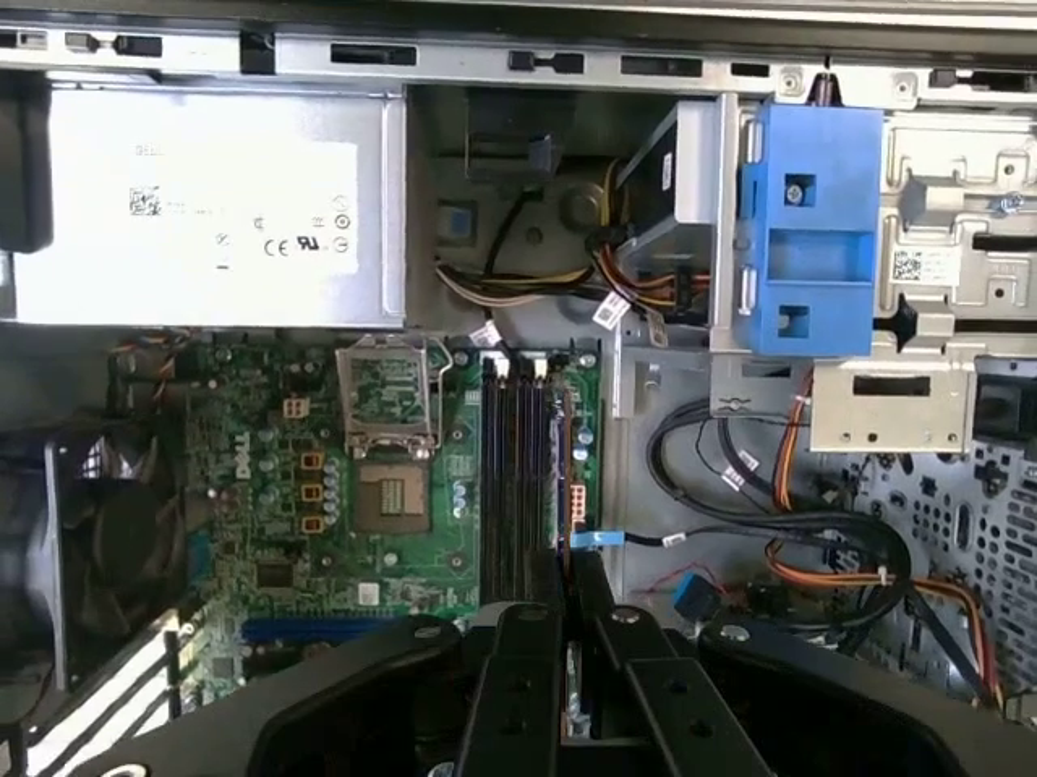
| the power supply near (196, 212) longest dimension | 11.0 cm. |
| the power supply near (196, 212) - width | 7.5 cm. |
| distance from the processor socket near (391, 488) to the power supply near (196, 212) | 19.6 cm. |
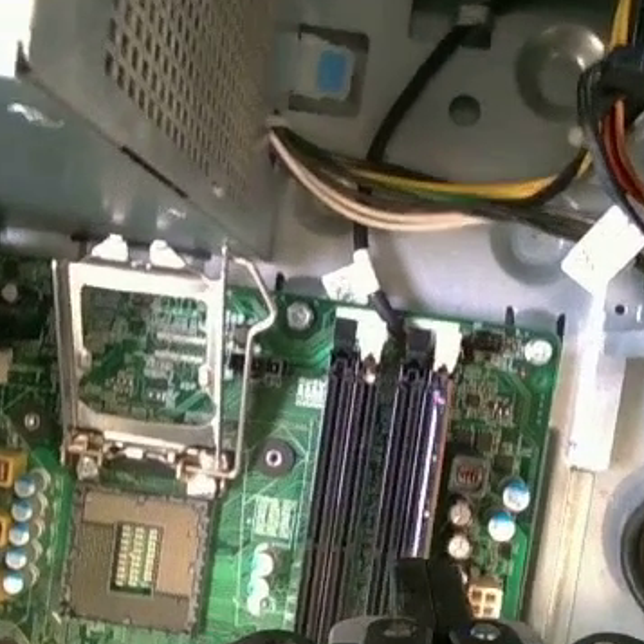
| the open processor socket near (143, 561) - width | 4.1 cm. |
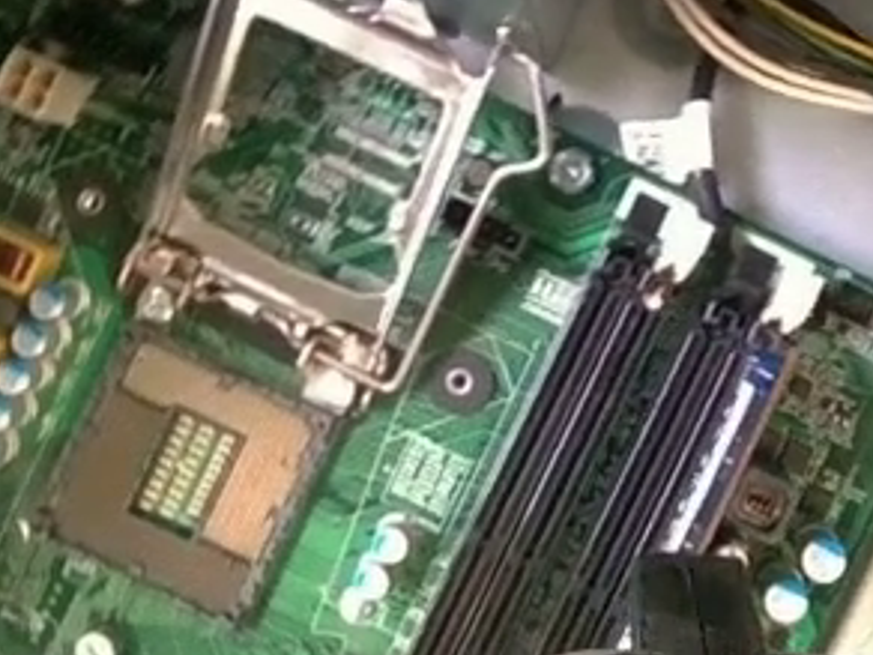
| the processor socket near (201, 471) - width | 4.0 cm. |
